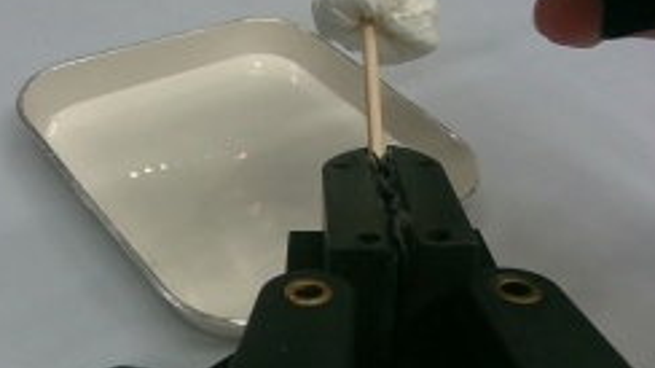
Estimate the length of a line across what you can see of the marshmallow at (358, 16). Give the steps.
True span ≈ 2.8 cm
Endpoints: (315, 16), (436, 16)
Span in pixels = 436 - 315 = 121 px
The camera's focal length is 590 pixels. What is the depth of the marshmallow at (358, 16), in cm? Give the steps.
Distance = focal length × true span / span in pixels = 590 × 2.8 / 121 = 13.7 cm
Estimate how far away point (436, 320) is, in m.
0.08
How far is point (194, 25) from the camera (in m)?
0.33
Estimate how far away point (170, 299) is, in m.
0.18
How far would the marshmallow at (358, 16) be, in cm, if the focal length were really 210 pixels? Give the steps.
Distance = focal length × true span / span in pixels = 210 × 2.8 / 121 = 4.9 cm
